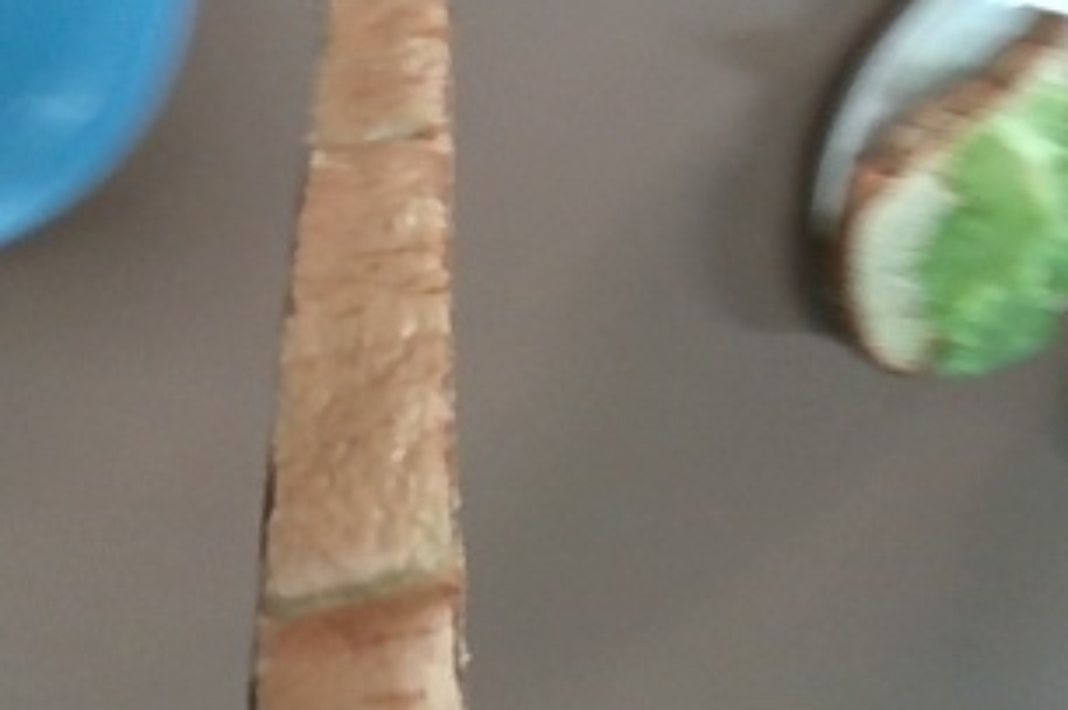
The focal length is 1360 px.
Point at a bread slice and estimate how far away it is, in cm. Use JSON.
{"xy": [894, 197], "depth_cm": 53.9}
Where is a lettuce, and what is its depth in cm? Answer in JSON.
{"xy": [1020, 250], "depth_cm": 55.8}
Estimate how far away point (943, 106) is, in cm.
54.7
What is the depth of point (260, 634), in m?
0.120
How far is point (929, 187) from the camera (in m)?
0.545
